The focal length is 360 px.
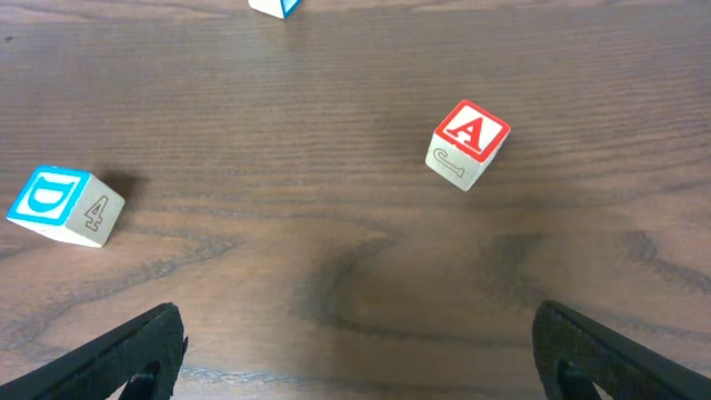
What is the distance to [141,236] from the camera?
0.193 m

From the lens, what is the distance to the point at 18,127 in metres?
0.226

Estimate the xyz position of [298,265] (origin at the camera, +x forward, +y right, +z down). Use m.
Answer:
(0.185, -0.028, 0.034)

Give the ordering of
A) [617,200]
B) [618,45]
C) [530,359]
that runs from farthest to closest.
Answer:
1. [618,45]
2. [617,200]
3. [530,359]

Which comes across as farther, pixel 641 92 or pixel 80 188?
pixel 641 92

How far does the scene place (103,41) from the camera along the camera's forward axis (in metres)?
0.259

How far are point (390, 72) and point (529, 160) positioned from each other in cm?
10.4

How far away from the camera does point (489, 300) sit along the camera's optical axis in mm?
175

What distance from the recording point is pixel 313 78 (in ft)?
0.788

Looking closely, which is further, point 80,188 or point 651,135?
point 651,135

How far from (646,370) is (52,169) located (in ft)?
0.766

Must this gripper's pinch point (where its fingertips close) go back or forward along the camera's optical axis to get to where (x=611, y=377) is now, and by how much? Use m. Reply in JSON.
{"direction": "back", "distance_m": 0.031}

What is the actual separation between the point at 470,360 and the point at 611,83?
0.658 feet

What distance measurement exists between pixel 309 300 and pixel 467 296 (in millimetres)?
78

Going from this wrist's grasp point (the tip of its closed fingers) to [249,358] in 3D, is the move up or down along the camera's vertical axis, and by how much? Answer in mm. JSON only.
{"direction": "down", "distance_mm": 39}

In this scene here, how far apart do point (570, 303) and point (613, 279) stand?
27mm

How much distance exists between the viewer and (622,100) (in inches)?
8.94

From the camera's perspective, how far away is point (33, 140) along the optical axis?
0.222 meters

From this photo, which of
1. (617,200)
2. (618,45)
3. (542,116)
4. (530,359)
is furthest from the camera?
(618,45)

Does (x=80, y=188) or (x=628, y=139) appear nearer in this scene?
(x=80, y=188)

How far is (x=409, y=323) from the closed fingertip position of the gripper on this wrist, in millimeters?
85

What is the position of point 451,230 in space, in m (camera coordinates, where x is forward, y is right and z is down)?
(0.192, 0.053, 0.017)

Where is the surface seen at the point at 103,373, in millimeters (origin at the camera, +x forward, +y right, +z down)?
(70, -49, 34)

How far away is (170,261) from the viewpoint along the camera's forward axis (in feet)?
0.612

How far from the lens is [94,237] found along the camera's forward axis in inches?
7.25

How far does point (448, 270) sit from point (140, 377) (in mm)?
139

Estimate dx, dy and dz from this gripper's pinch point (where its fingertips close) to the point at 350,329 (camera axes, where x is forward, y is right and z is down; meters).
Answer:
(0.076, -0.001, 0.027)
